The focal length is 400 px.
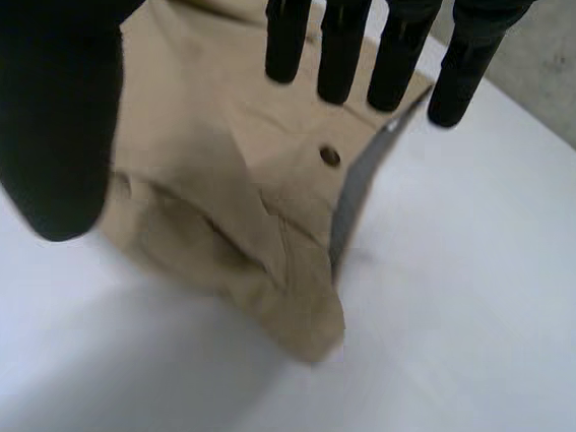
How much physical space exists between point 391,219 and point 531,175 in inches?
10.25

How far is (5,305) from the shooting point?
0.182 meters

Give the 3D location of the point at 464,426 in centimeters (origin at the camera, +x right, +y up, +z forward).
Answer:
(9.8, -11.7, 22.4)

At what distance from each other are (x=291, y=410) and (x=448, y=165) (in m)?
0.293

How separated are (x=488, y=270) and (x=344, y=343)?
0.154 metres

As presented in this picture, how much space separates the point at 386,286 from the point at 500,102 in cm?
46.7

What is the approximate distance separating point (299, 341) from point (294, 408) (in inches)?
1.33

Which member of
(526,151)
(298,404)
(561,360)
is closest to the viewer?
(298,404)

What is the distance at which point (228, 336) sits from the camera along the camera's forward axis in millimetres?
203

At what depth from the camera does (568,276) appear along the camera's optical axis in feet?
1.168

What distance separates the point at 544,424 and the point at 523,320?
0.234 feet

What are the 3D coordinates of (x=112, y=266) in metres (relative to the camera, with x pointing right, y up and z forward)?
(-0.092, -0.027, 0.207)

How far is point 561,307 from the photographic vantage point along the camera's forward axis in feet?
1.059

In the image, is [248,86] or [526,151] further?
[526,151]

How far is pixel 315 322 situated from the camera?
224 mm

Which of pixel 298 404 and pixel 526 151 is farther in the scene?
pixel 526 151

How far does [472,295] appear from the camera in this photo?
11.36 inches

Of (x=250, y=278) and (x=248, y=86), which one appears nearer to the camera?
(x=250, y=278)

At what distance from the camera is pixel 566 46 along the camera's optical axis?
569 millimetres

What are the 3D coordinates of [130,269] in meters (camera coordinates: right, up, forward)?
(-0.083, -0.029, 0.209)

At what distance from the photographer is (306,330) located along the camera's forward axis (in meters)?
0.219

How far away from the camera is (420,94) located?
0.479 meters

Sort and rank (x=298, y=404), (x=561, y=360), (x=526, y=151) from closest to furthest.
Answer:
1. (x=298, y=404)
2. (x=561, y=360)
3. (x=526, y=151)
